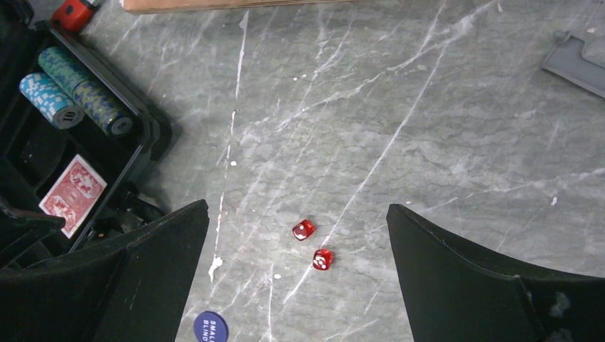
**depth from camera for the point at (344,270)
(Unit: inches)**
13.4 inches.

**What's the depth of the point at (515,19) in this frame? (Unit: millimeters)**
284 millimeters.

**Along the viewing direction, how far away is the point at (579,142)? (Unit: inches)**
10.9 inches.

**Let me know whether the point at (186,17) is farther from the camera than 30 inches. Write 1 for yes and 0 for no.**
0

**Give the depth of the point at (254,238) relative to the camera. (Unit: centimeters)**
36.8 centimeters.

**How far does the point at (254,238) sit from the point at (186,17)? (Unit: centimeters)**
28.0 centimeters.

